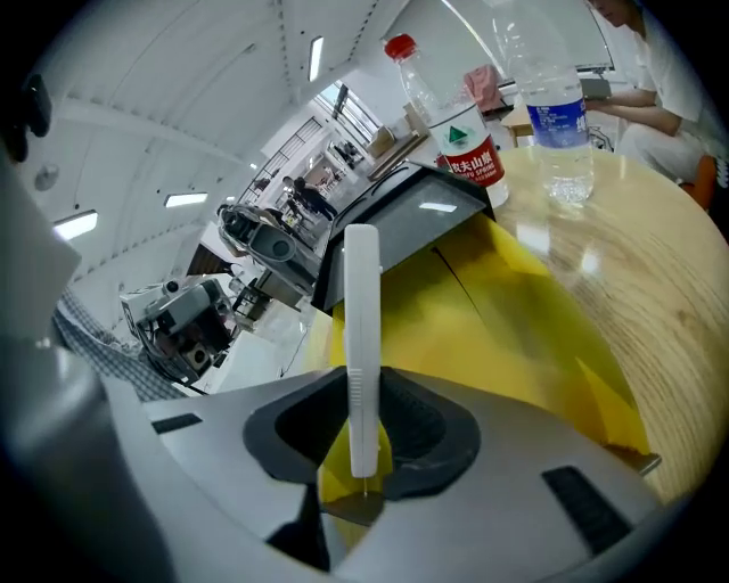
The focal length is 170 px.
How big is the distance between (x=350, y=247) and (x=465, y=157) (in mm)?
174

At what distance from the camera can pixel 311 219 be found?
443.4 cm

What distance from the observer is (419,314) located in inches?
6.94

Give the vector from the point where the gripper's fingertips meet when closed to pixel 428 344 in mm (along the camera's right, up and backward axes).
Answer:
(67, -2, -47)

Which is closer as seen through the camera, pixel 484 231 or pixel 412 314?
pixel 484 231

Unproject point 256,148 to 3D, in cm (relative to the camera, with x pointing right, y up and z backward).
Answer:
(-251.6, 318.0, -298.5)

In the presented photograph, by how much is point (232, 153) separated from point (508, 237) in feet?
15.24

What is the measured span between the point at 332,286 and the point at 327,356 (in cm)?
11.9

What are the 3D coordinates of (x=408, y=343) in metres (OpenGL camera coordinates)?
(0.043, -0.059, -0.168)

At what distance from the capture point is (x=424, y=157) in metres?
2.67

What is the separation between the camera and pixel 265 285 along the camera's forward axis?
1989 mm

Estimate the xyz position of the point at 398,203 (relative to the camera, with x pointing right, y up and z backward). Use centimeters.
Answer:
(4.6, 11.7, -23.0)

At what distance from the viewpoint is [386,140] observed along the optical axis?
13.916ft

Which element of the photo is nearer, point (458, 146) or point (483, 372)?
point (483, 372)

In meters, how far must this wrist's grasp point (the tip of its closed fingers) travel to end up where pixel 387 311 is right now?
0.11

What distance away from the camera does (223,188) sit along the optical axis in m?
3.10

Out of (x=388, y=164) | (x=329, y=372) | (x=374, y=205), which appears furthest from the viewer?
(x=388, y=164)

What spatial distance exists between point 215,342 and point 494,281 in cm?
32.3

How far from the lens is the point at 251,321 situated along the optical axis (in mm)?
3849

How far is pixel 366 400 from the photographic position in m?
0.09

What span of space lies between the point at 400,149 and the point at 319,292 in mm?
4886

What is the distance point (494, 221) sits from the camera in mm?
123

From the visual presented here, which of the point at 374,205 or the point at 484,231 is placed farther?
the point at 374,205

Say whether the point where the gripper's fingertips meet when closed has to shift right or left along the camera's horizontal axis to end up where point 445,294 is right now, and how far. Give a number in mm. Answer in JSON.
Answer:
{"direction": "right", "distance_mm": 89}

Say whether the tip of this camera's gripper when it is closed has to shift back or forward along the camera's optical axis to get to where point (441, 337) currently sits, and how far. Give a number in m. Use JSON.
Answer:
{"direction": "forward", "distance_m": 0.042}

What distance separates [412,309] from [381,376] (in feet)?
0.36

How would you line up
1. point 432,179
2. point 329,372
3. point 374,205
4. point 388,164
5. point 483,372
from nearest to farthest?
point 329,372
point 483,372
point 432,179
point 374,205
point 388,164
